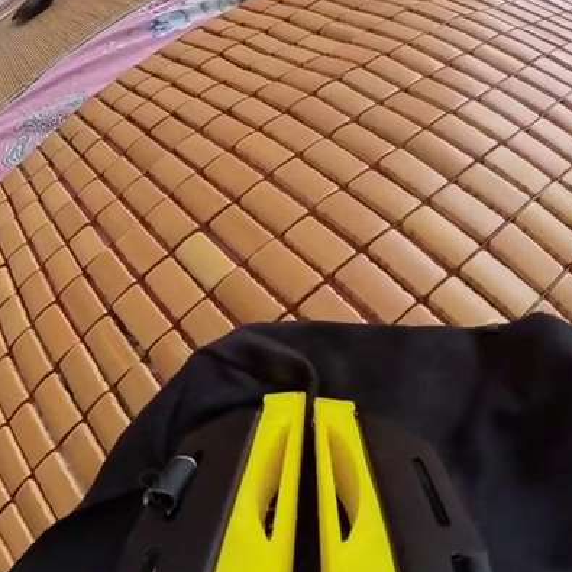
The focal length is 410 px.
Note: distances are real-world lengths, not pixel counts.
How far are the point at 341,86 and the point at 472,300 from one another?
0.196 metres

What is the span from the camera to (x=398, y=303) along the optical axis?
7.89 inches

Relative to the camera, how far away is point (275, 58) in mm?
338

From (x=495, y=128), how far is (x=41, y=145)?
0.404 metres

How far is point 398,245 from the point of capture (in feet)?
0.713

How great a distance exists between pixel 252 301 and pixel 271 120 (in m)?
0.149

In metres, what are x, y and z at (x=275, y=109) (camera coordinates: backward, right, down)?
(-0.298, -0.009, -0.133)

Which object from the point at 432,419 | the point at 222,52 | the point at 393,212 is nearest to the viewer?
the point at 432,419

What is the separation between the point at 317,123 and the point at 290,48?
120mm

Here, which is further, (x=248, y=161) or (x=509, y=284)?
(x=248, y=161)

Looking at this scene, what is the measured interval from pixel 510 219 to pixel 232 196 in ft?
0.546

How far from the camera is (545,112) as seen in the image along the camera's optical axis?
9.91 inches

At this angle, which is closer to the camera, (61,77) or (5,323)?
(5,323)

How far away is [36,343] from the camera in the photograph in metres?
0.244

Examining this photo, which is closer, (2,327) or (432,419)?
(432,419)

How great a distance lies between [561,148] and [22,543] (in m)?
0.424

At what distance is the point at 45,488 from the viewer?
0.196 meters

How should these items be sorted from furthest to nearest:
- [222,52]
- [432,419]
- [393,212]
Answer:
[222,52]
[393,212]
[432,419]

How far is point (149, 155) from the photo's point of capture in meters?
0.306

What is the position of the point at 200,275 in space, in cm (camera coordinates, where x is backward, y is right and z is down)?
(-23.6, -4.9, -0.7)

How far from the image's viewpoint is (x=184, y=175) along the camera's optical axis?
28.2cm

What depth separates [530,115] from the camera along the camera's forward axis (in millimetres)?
251

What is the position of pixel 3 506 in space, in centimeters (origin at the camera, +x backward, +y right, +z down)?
(-19.7, -18.4, 12.5)
